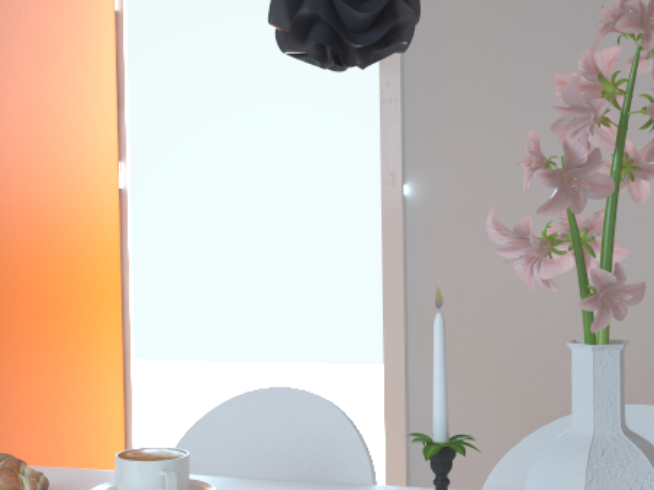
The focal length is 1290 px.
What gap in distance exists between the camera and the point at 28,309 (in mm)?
3657

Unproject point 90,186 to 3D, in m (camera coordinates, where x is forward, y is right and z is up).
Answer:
(3.99, -0.74, 0.18)

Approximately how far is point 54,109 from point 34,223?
1.19 ft

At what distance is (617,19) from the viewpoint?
1222 mm

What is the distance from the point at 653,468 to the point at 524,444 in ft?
1.90

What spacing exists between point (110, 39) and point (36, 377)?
3.74 feet

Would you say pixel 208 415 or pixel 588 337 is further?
pixel 208 415

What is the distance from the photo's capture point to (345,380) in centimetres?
1608

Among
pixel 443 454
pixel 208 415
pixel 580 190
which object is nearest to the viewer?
pixel 580 190

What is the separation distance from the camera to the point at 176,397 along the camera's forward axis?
581 inches

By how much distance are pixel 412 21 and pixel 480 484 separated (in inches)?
107

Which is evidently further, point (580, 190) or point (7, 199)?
point (7, 199)

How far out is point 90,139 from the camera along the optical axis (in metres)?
3.99

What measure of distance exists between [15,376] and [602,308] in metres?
2.66

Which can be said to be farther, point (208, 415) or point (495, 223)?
point (208, 415)

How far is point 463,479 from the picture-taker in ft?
13.0

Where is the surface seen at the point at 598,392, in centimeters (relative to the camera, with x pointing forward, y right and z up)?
(123, 25, -14)

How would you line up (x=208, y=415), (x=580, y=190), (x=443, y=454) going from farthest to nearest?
(x=208, y=415)
(x=443, y=454)
(x=580, y=190)

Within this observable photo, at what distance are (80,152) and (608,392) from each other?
9.59ft

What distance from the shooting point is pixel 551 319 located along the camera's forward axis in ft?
12.7

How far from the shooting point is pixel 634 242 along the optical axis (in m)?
3.81

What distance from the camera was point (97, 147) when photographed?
4.04 meters

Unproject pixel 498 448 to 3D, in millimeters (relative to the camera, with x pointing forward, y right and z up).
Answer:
(3931, 514, -616)
